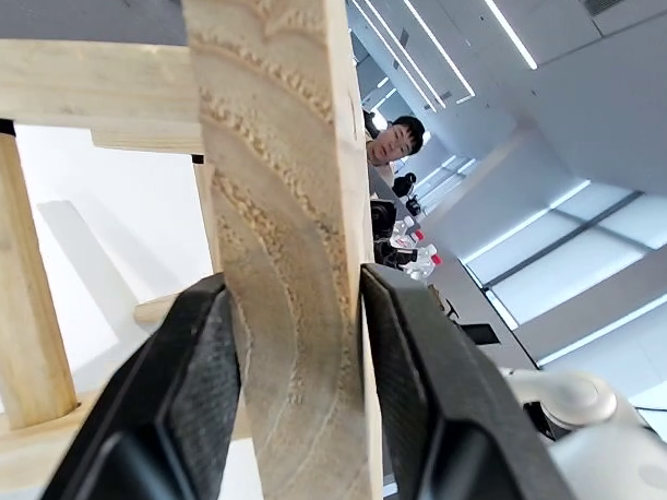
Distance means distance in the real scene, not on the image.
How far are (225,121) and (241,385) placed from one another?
6.8cm

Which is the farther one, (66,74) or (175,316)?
(66,74)

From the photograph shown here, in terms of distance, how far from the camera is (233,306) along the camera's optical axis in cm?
7.8

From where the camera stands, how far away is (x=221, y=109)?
77 mm

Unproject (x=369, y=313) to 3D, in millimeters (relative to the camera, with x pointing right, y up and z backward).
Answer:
(9, -16, -82)

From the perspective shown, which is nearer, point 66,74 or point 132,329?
point 66,74

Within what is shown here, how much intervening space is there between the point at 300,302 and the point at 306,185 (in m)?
0.028

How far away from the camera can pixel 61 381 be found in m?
0.123

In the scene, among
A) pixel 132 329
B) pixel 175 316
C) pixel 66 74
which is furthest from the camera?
pixel 132 329

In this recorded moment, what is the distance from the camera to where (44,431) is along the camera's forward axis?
116mm

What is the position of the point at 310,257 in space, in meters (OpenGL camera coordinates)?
(-0.005, -0.002, -0.078)

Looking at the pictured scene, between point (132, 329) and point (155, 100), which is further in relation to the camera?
point (132, 329)

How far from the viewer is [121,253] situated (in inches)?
11.76

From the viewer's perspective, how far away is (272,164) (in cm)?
7.8

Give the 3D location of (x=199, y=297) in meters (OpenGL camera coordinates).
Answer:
(-0.030, -0.011, -0.073)

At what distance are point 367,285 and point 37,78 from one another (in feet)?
0.384

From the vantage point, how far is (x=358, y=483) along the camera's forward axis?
0.283 ft

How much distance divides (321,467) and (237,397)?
31 millimetres

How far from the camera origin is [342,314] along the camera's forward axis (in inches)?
3.06

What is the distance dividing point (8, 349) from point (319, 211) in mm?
127

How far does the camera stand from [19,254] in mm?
114

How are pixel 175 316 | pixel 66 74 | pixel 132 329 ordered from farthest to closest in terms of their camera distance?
pixel 132 329 → pixel 66 74 → pixel 175 316

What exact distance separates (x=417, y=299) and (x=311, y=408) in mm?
41
